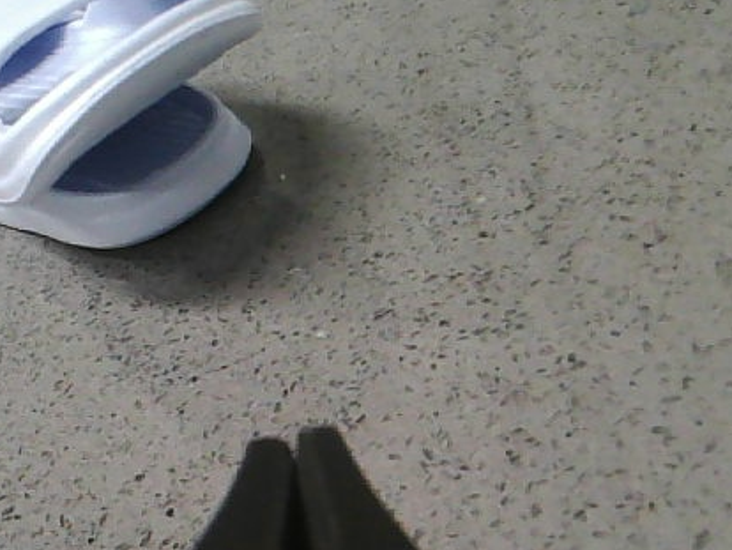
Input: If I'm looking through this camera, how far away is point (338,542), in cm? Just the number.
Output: 8.5
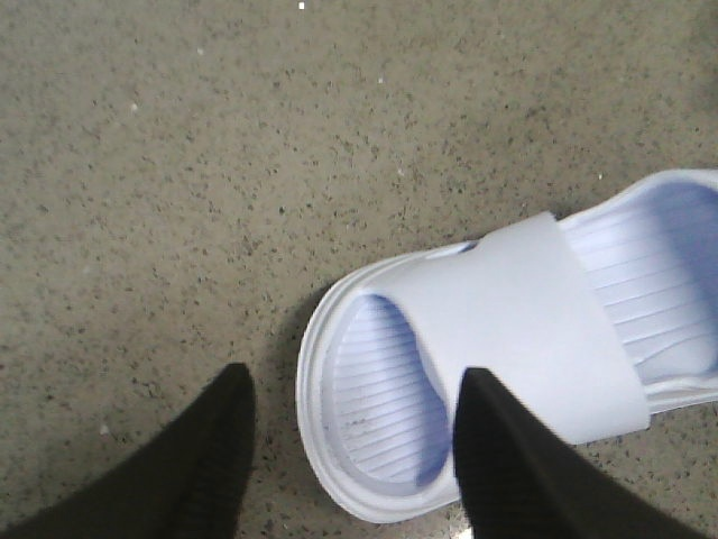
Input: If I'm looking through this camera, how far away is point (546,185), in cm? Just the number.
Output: 32.1
